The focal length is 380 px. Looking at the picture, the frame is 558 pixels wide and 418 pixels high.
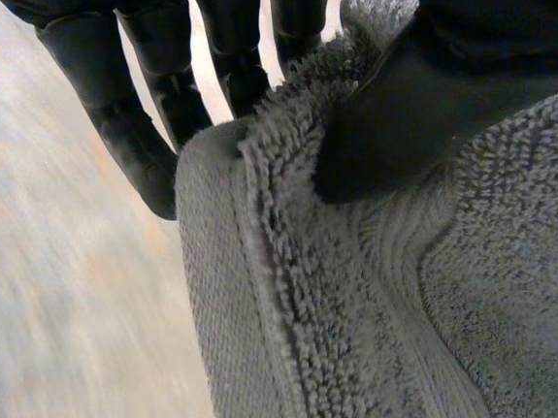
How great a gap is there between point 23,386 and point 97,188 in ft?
0.967

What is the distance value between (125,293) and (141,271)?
0.039 m

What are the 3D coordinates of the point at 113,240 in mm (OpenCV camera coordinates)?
(-252, 47, 577)

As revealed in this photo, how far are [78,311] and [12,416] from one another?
15.5 cm

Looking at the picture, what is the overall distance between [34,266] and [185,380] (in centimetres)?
27.7

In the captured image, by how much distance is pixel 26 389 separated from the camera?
0.516 meters

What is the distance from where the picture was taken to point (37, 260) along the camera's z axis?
0.554 meters

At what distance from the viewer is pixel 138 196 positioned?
598 millimetres

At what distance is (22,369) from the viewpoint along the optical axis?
0.521m

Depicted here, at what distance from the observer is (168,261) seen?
583mm

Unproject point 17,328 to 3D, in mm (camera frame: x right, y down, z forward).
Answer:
(-368, 168, 530)

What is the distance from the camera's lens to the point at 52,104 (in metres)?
0.609

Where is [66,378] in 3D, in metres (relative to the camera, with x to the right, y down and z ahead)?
(-0.298, 0.239, 0.526)

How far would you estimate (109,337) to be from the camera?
54.6cm

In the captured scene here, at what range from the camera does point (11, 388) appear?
513 millimetres

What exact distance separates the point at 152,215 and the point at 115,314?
15.6 centimetres

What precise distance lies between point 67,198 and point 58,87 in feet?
0.609

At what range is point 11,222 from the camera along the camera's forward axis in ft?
1.836
